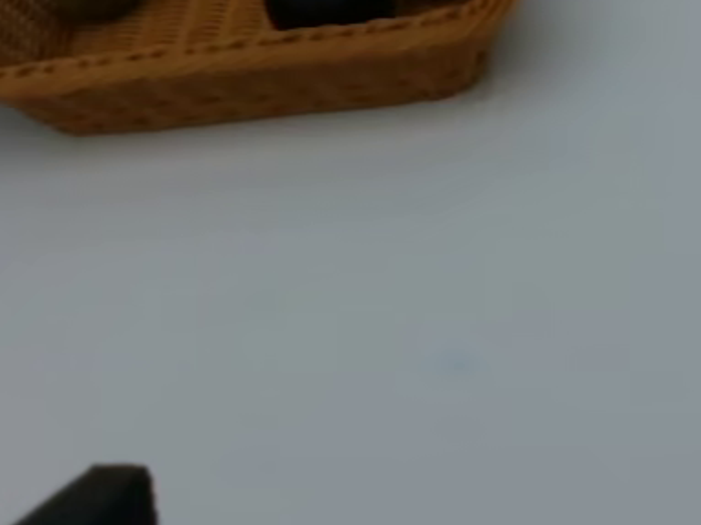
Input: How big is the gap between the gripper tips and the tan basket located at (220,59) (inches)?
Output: 17.1 inches.
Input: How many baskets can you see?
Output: I can see one basket.
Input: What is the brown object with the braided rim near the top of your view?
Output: It is a woven basket.
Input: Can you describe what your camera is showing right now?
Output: A brown woven container holding a couple of dark items sits at the top of a plain pale surface, with a blurry dark shape in the lower left corner.
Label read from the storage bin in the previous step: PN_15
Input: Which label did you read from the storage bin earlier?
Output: The label on the storage bin was PN_15.
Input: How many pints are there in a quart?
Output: Two pints.
